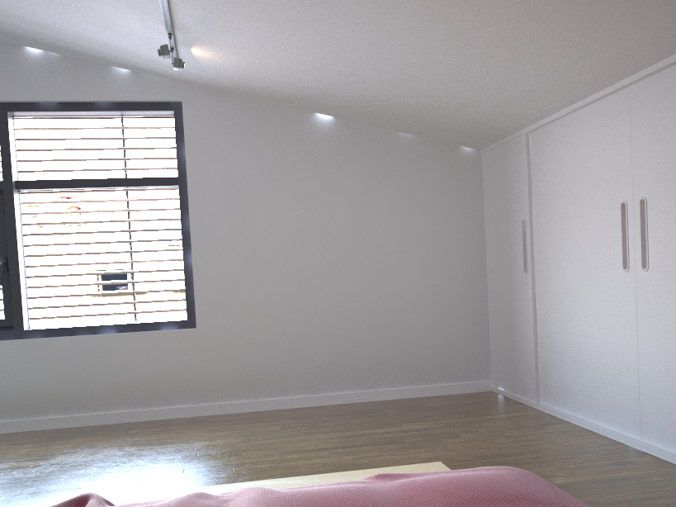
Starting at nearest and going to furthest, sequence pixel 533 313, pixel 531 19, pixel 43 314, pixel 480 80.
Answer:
pixel 531 19 → pixel 480 80 → pixel 533 313 → pixel 43 314

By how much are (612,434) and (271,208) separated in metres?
2.66

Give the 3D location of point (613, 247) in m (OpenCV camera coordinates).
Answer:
(1.39, -0.03, 3.64)

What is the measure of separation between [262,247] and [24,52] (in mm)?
1939

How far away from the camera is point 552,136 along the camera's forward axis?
4.28 metres

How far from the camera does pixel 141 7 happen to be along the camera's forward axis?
3749 millimetres

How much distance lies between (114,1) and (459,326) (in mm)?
3065

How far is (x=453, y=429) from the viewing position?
4.07 meters

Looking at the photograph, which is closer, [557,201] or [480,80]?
[480,80]

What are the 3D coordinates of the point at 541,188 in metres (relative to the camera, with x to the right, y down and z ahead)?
(1.24, -0.39, 4.44)

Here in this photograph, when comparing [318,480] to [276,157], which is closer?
[318,480]

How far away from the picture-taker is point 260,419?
4691 millimetres

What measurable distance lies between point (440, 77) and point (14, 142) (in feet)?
9.48

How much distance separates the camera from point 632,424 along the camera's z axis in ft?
11.5

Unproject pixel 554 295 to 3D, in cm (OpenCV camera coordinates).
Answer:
(129, 25, 430)

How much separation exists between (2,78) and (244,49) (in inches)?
70.4

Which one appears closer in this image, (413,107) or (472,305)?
(413,107)

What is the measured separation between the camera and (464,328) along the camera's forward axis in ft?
17.3

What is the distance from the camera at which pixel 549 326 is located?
4.38m

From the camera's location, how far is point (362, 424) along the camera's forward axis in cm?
435

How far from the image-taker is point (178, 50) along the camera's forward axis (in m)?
4.34

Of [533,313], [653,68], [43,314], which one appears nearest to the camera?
[653,68]

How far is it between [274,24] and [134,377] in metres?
2.54
